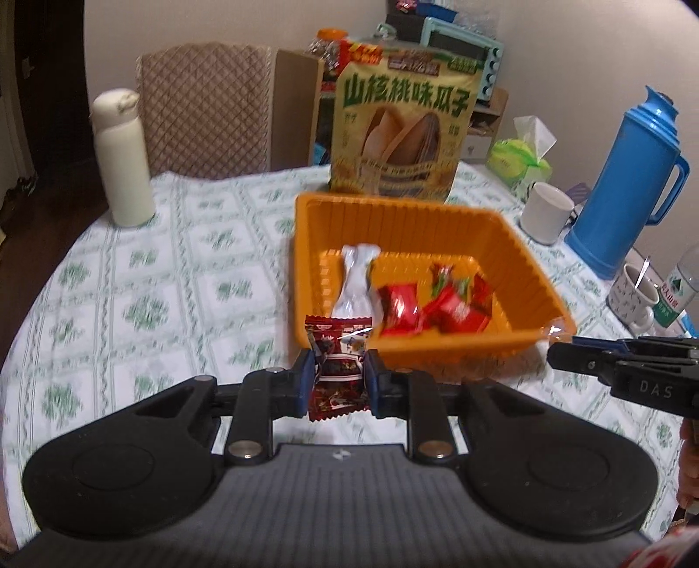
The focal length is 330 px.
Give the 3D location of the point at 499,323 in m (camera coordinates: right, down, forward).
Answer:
(0.186, 0.054, 0.349)

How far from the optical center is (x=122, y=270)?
32.8cm

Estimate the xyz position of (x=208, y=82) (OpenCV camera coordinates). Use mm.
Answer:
(-417, -608, 827)

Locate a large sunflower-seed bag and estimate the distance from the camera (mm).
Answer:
[402,127], 403 mm

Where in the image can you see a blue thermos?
(629, 183)

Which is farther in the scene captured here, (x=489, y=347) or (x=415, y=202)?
(x=415, y=202)

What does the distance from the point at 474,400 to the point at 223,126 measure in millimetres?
1091

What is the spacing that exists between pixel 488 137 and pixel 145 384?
1.533m

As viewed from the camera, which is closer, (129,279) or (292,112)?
(129,279)

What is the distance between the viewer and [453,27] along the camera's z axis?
901 millimetres

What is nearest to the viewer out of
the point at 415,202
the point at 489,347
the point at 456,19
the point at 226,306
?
the point at 489,347

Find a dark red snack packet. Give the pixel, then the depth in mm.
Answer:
(337, 349), 149 mm

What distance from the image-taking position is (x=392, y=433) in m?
0.245

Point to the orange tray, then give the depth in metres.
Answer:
(511, 244), 0.369 metres

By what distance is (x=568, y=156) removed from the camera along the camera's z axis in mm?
981

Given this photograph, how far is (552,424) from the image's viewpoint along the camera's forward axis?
59 mm

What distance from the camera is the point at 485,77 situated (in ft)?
3.687

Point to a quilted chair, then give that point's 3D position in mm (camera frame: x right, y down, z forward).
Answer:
(205, 109), at (-434, -531, 875)

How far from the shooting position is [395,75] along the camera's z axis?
1.159ft

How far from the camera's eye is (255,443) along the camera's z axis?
0.205 feet

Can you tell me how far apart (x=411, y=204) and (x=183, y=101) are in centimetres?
85.7

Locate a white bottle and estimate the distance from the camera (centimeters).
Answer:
(122,157), 31.9 centimeters

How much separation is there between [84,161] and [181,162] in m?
2.039
